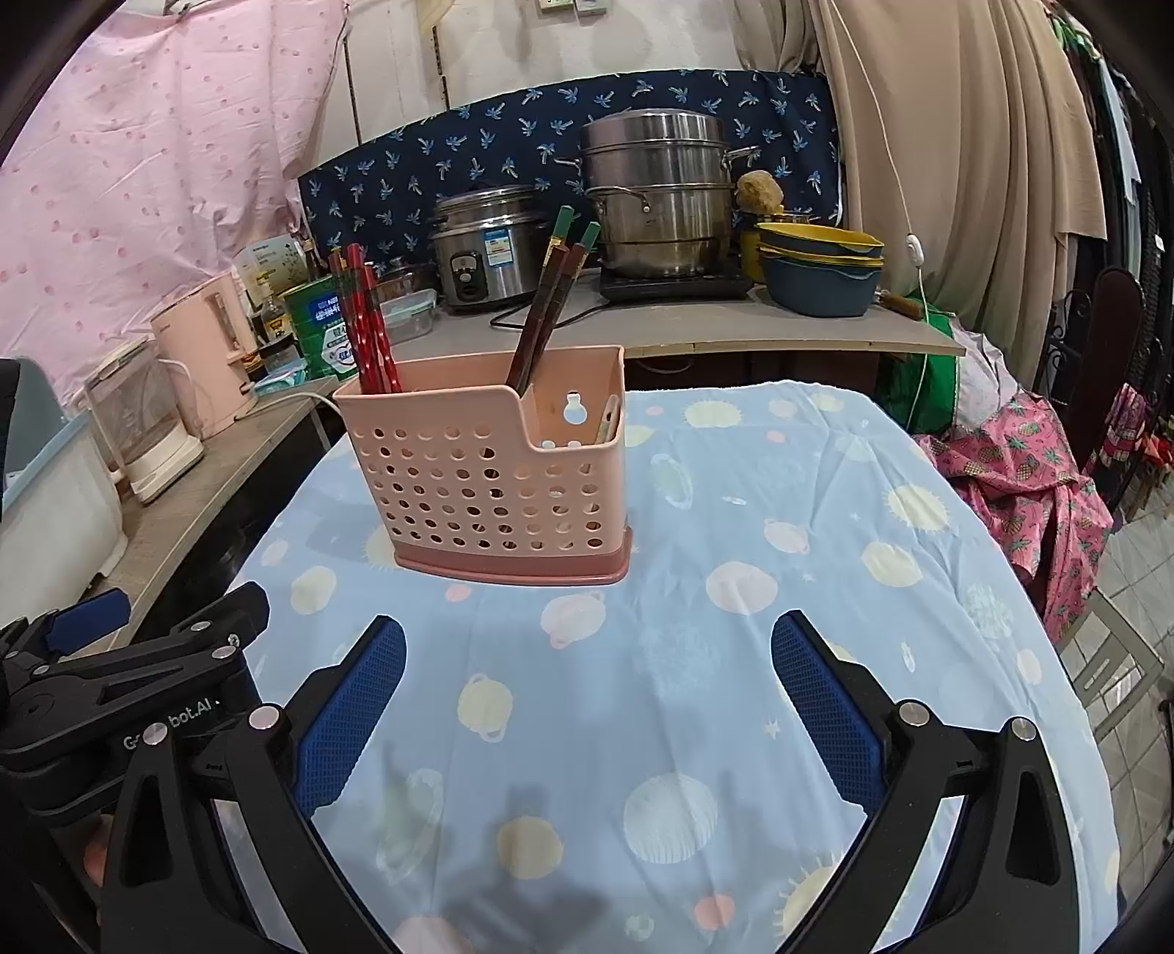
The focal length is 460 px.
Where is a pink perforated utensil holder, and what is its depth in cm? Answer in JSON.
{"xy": [470, 494], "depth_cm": 27.8}
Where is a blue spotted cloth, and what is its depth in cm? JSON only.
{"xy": [588, 770], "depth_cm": 20.1}
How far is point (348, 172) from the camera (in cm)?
86.7
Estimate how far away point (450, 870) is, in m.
0.159
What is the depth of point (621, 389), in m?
0.269
